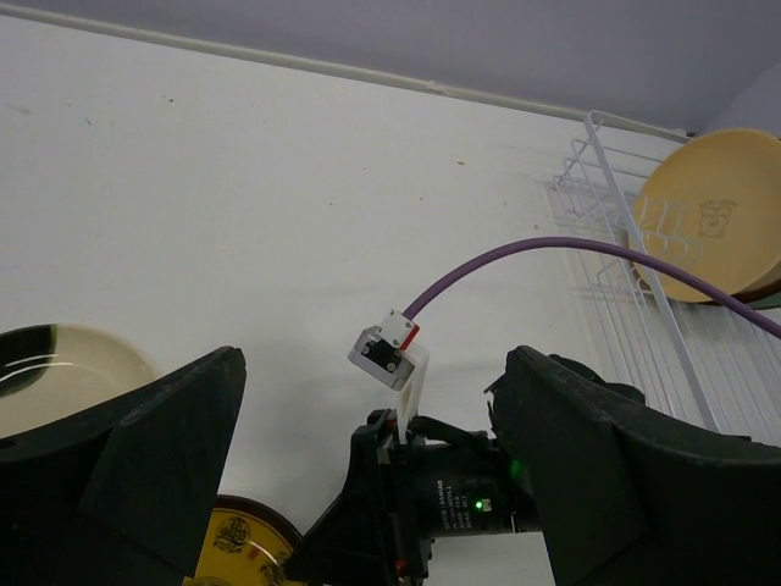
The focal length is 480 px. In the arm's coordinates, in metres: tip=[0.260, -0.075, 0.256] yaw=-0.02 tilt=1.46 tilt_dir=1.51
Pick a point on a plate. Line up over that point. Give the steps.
Plate: at (61, 371)
Where the gripper would land: (278, 494)
Error right in the image ≈ -0.162 m
Error up in the image ≈ 0.072 m
Image right, in the arm's axes = (cos(yaw), sin(yaw)) = (cos(-0.02), sin(-0.02)) = (1.000, -0.020)
Image up, in the arm's axes = (-sin(yaw), cos(yaw)) = (0.020, 1.000)
Move = error right · image right + error up · image up = -0.162 · (1.000, -0.020) + 0.072 · (0.020, 1.000) = (-0.161, 0.075) m
Target = tip + move = (0.260, -0.075) + (-0.161, 0.075) = (0.099, 0.000) m
Distance to move = √((-0.161)² + 0.075²) = 0.178 m
Lined up to begin with (within 0.02 m)? 0.178 ≥ 0.02, so no
